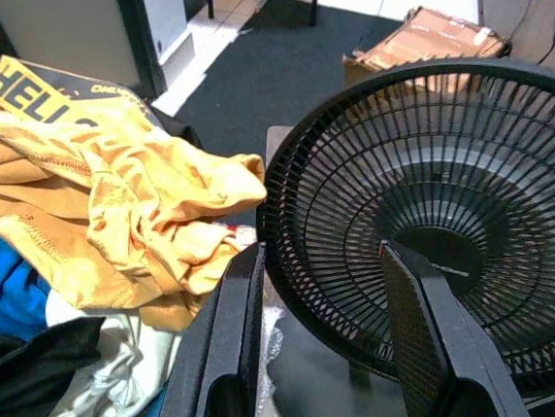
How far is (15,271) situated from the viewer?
0.749ft

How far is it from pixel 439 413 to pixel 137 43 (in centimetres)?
112.1

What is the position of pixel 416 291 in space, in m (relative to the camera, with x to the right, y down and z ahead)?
(0.030, 0.018, 0.084)

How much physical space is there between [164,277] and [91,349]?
52 millimetres

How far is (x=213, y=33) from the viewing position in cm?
133.4

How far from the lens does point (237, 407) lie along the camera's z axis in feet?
0.240

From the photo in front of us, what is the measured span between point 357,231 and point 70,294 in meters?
0.239

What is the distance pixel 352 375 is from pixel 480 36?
0.880 m

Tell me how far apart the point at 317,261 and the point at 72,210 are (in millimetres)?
238

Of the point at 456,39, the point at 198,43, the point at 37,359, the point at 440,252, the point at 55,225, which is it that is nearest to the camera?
the point at 37,359

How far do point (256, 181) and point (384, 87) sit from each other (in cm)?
11.5

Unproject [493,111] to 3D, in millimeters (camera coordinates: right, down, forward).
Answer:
(148, -67, 264)

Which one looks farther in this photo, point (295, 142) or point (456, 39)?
point (456, 39)

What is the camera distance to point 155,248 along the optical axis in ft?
0.651

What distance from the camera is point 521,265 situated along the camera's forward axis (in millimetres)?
318

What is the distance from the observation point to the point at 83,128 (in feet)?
0.789

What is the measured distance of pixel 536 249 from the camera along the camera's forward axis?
0.307 meters

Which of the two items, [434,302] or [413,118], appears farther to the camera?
[413,118]

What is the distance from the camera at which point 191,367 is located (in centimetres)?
7.0

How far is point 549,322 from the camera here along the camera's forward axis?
334mm

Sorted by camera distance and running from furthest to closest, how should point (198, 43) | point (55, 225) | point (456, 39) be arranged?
1. point (198, 43)
2. point (456, 39)
3. point (55, 225)

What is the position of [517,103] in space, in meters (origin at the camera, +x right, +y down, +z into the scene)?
(0.161, -0.070, 0.256)

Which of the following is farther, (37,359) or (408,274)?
(37,359)
